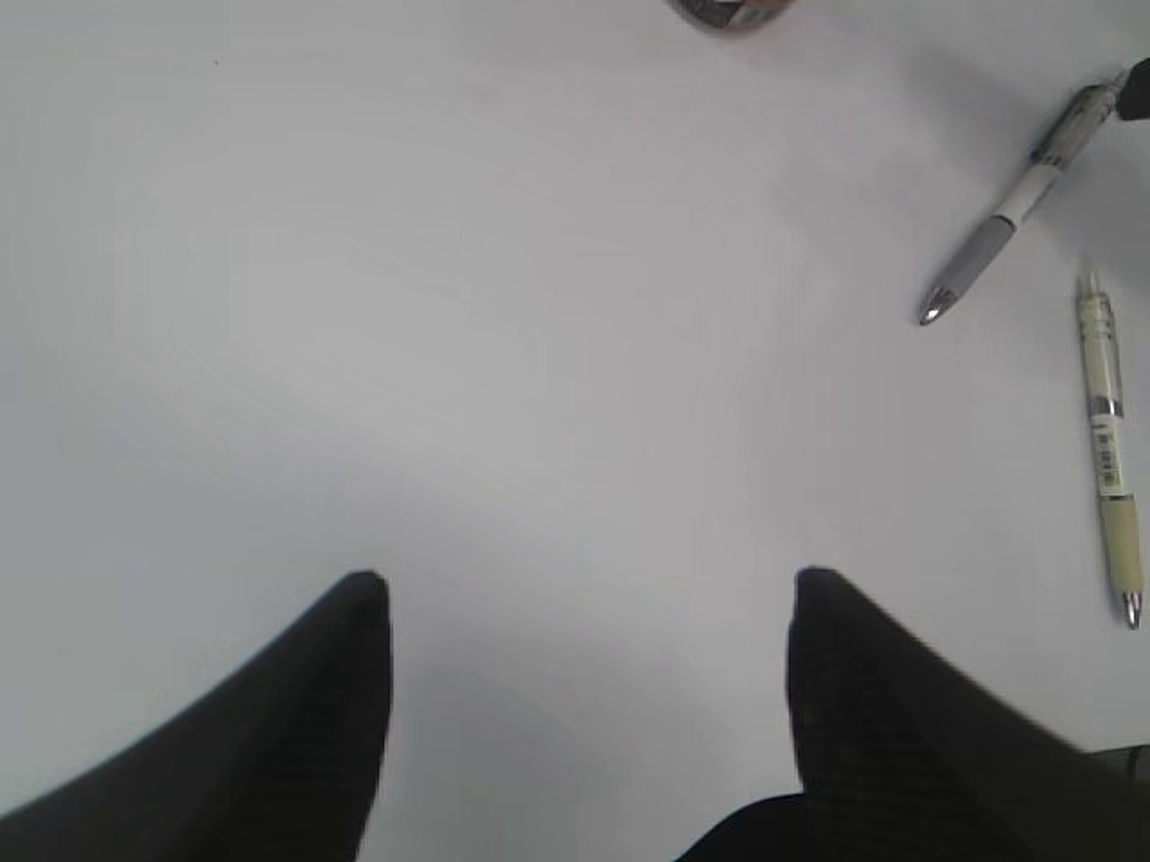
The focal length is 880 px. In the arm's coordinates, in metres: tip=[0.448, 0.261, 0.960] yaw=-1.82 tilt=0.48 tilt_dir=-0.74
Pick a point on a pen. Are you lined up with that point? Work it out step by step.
Pen: pixel (1096, 315)
Spot straight below the gripper: (454, 521)
Error right in the image ≈ 0.253 m
Error up in the image ≈ 0.080 m
Image right, in the arm's axes = (cos(yaw), sin(yaw)) = (cos(-1.82), sin(-1.82)) = (-0.247, -0.969)
Image up, in the arm's axes = (-sin(yaw), cos(yaw)) = (0.969, -0.247)
Move = error right × image right + error up × image up = 0.253 × (-0.247, -0.969) + 0.080 × (0.969, -0.247) = (0.015, -0.265) m
Goal = tip + move = (0.448, 0.261) + (0.015, -0.265) = (0.463, -0.004) m
Length of the move = √(0.015² + (-0.265)²) = 0.265 m
Lined up (within 0.02 m)? 0.265 ≥ 0.02, so no
